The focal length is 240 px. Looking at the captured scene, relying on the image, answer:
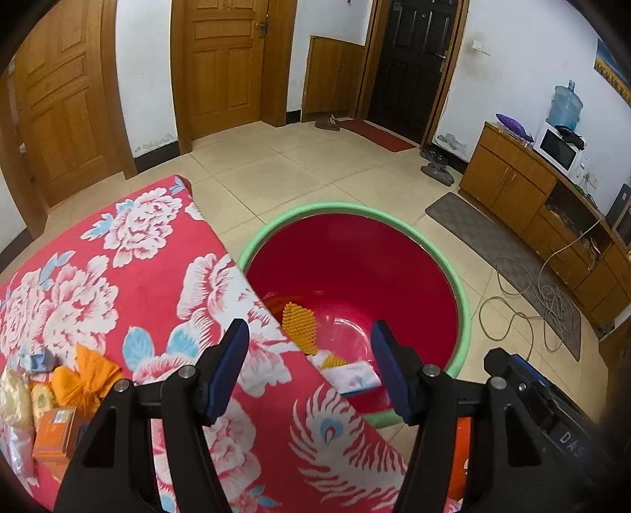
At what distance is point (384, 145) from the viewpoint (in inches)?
73.96

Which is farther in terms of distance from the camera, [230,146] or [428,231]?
[230,146]

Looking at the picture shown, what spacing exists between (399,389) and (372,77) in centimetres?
283.9

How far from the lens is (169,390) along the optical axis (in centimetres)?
6.2

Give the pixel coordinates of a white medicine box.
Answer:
(351, 377)

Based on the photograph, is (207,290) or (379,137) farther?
(379,137)

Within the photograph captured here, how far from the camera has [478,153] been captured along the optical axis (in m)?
1.204

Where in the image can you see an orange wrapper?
(85,379)

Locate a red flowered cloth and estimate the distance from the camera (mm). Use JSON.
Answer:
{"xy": [130, 276], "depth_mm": 187}

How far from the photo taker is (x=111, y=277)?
0.596 feet

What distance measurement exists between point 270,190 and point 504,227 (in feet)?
5.096

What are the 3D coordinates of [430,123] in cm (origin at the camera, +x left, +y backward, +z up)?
(-108.4, -179.3, 127.2)

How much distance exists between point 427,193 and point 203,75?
1.862 m

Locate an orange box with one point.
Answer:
[53, 432]

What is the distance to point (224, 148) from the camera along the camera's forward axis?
1.559 meters

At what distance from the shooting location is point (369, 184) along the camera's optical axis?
1.387 metres

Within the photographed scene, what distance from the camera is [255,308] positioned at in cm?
18.5

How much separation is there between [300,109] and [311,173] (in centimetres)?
105.7

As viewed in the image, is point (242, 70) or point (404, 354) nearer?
point (404, 354)

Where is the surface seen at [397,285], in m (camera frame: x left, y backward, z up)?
(-0.121, -0.332, -0.035)

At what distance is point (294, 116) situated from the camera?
1.971 m
